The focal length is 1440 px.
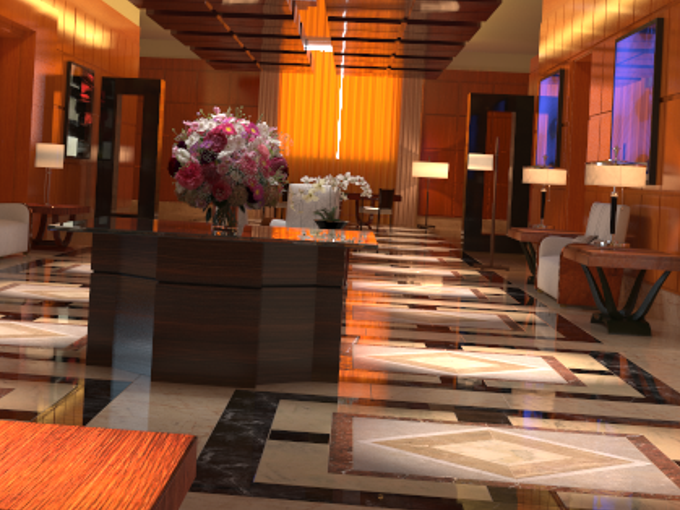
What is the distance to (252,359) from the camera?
23.2ft

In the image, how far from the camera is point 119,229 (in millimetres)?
6897

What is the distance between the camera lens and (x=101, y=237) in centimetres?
744

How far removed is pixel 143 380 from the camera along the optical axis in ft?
23.3

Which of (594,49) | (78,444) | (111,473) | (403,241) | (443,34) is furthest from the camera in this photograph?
(403,241)

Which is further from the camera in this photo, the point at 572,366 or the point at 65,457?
the point at 572,366

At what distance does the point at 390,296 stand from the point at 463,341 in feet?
11.3

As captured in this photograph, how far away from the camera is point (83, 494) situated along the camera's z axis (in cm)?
225

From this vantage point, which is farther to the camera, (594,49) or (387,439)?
(594,49)

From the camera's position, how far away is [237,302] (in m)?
7.06

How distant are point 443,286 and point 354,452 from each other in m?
9.34

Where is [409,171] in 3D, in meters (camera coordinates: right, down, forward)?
(1.63, -1.99, 34.50)

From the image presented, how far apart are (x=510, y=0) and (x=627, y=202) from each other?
11090mm

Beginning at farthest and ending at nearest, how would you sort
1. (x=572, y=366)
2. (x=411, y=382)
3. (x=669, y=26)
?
(x=669, y=26) > (x=572, y=366) > (x=411, y=382)

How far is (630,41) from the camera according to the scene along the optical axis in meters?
14.0

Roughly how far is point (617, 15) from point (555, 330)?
5.17m

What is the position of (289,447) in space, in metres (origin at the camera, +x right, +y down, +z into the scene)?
(-0.20, 0.74, 5.64)

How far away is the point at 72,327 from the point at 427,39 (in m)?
14.4

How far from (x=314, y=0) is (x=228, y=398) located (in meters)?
19.4

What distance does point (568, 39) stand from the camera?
18428 mm

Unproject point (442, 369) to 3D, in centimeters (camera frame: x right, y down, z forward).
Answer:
(57, 64, 832)

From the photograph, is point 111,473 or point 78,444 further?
point 78,444

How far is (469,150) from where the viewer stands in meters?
23.0
